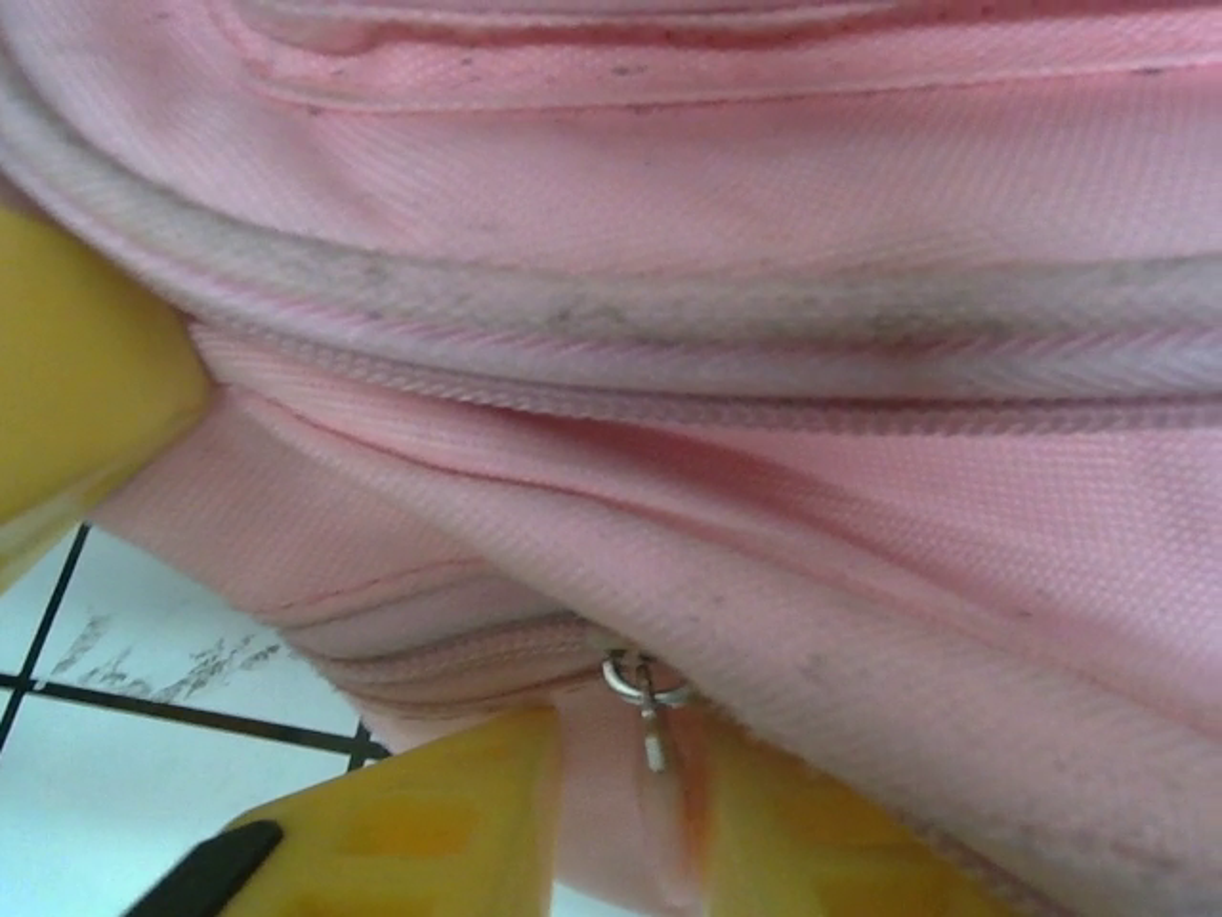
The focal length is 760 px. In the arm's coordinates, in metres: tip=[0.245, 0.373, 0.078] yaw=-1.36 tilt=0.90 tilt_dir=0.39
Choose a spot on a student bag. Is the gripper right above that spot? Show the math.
Student bag: at (764, 191)
Going straight down, the gripper lands at: (627, 745)
Error right in the image ≈ 0.024 m
Error up in the image ≈ 0.044 m
Image right, in the arm's axes = (cos(yaw), sin(yaw)) = (cos(-1.36), sin(-1.36)) = (0.209, -0.978)
Image up, in the arm's axes = (-sin(yaw), cos(yaw)) = (0.978, 0.209)
Move = error right * image right + error up * image up = 0.024 * (0.209, -0.978) + 0.044 * (0.978, 0.209) = (0.048, -0.014) m
New position = tip + move = (0.245, 0.373) + (0.048, -0.014) = (0.293, 0.359) m
Distance to move = sqrt(0.048^2 + (-0.014)^2) = 0.050 m
Lined up (within 0.02 m)? 0.050 >= 0.02, so no
